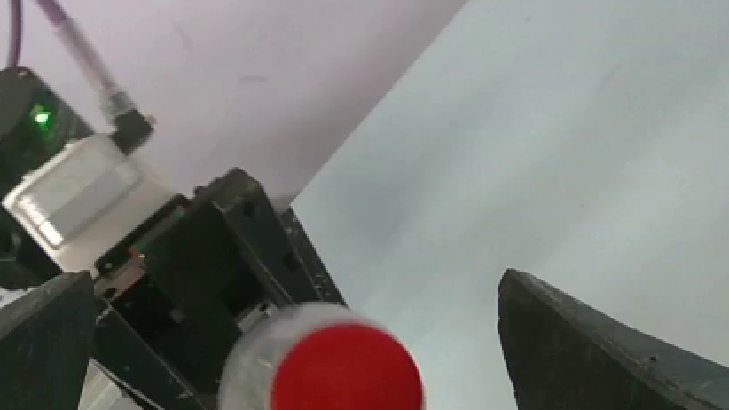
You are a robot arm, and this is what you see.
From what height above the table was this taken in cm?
44.2 cm.

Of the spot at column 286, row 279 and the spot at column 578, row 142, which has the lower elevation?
The spot at column 578, row 142.

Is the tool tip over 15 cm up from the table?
Yes.

